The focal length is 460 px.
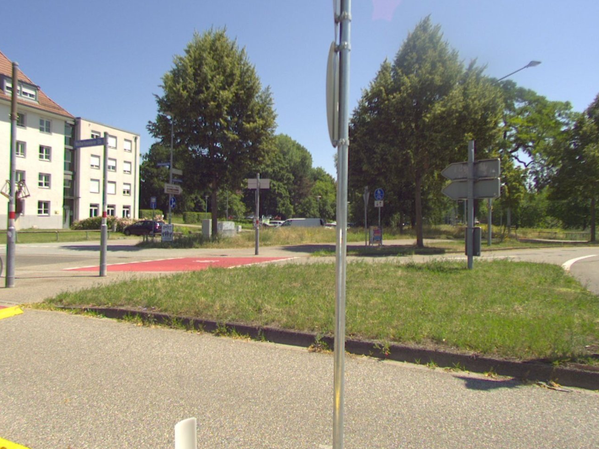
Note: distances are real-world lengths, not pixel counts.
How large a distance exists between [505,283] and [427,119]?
13.7m

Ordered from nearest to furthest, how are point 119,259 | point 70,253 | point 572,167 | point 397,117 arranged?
point 119,259 < point 70,253 < point 397,117 < point 572,167

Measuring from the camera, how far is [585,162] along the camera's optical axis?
3857 cm

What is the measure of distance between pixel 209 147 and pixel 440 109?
12.3 metres

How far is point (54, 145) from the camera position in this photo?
149 ft

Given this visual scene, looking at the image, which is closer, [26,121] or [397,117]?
[397,117]

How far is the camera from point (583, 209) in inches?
3103

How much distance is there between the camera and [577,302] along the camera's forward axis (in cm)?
762

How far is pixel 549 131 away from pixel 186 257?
38.1m

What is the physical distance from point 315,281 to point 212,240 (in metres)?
15.6

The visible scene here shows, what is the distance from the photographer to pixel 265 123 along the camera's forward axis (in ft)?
81.6

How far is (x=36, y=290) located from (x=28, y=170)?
132ft

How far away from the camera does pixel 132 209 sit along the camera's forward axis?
57680 millimetres

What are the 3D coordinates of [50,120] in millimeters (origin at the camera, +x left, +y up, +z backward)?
(25363, 10328, -44821)

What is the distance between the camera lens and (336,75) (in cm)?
238

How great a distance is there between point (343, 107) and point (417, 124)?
24.2 metres

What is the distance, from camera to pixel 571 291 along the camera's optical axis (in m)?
8.78

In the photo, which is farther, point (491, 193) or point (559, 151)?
point (559, 151)

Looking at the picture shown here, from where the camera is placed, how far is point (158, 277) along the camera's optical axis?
10920mm

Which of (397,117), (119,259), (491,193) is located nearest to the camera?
(491,193)

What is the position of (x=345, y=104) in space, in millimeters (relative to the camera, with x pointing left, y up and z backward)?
(-275, 716, -2831)

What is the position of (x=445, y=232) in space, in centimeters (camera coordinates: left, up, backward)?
(-1262, -67, -4120)

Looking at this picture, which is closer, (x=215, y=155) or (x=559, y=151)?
(x=215, y=155)
